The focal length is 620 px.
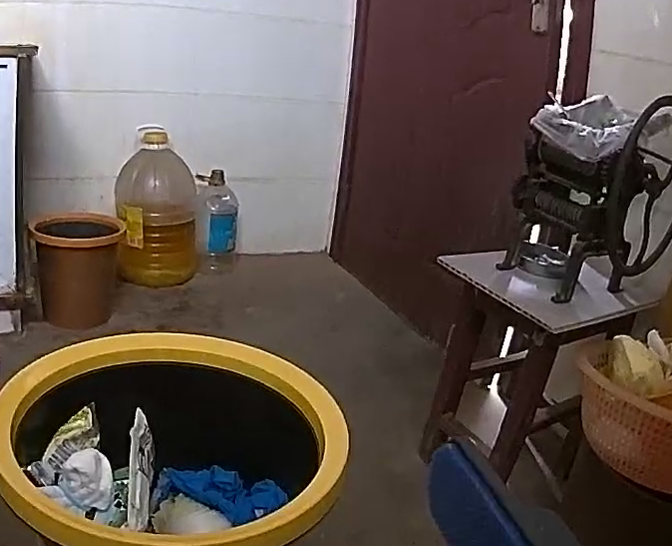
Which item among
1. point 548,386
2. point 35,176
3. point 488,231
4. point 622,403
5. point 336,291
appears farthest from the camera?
point 336,291

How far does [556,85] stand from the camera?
4.383 feet

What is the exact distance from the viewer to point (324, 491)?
37.9 cm

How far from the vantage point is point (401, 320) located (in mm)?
1933

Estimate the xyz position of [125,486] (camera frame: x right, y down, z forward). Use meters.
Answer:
(-0.153, 0.163, 0.422)

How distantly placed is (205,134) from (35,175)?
1.960 feet

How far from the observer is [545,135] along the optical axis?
0.99m

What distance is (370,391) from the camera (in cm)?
148.9

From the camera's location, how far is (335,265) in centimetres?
231.0

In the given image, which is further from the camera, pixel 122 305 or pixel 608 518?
pixel 122 305

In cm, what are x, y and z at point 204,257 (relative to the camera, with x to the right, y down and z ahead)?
(-46.0, -5.7, 211.3)

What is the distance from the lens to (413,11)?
1789 millimetres

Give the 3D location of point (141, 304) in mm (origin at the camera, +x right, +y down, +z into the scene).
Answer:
(-568, 95, 1722)

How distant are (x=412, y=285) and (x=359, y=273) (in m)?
0.34

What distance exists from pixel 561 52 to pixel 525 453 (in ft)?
3.01

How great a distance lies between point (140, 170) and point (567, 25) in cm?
130.4

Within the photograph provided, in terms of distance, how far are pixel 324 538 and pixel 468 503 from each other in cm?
97.6

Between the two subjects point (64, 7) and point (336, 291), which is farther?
point (336, 291)

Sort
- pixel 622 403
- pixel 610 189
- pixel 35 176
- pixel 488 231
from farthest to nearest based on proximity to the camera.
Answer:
pixel 35 176 > pixel 488 231 > pixel 610 189 > pixel 622 403

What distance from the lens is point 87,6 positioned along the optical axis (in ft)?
5.50

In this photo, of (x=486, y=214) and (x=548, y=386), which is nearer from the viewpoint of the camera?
(x=548, y=386)

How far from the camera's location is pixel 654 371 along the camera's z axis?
815mm

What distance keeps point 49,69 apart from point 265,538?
177.8cm
